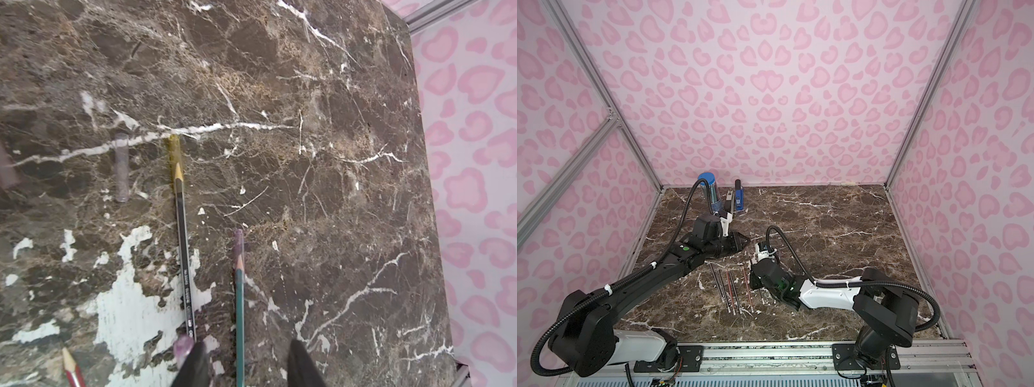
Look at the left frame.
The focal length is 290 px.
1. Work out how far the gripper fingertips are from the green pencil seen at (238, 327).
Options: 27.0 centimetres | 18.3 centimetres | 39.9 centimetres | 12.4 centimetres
18.3 centimetres
